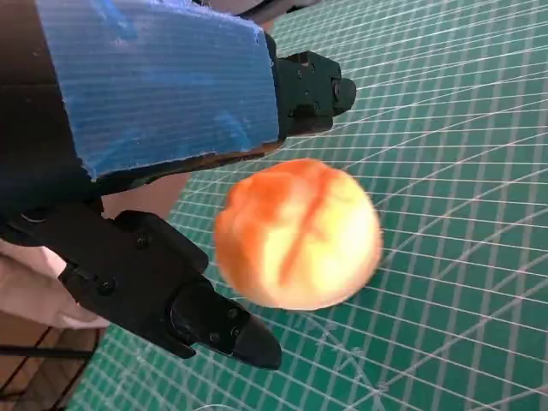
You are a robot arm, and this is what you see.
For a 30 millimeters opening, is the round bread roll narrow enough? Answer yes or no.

no

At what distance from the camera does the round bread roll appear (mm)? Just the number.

134

